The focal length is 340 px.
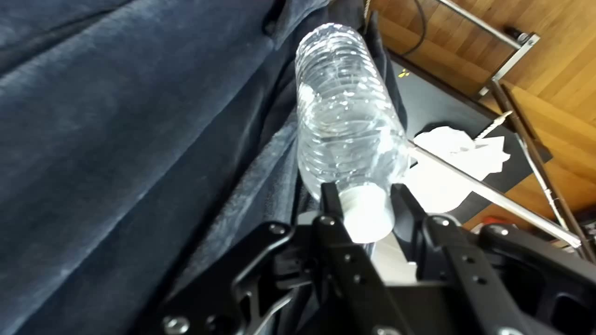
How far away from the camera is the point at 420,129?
1033 mm

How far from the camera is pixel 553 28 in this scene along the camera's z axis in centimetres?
121.6

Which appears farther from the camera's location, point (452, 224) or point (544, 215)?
point (544, 215)

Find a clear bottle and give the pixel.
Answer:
(347,106)

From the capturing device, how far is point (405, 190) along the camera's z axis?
0.155m

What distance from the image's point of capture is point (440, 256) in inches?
4.02

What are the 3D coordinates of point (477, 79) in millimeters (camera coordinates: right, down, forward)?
(696, -351, 1345)

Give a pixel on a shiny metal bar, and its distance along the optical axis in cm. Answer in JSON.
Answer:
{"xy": [493, 197], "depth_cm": 61.0}

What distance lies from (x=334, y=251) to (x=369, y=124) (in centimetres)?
9.4

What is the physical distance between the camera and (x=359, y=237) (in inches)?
6.23

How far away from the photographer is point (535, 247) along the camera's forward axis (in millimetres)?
110

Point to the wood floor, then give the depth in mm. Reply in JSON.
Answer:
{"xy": [554, 61], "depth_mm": 1272}

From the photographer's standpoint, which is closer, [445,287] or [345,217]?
[445,287]

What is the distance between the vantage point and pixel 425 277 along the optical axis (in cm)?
12.0

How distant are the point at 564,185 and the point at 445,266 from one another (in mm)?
1897

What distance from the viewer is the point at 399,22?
126.2 cm

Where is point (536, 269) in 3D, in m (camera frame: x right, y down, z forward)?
(0.072, 0.031, 0.105)

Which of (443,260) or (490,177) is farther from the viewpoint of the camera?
(490,177)

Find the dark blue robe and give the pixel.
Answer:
[154, 149]

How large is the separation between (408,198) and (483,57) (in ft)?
4.563

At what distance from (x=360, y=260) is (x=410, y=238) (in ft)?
0.164
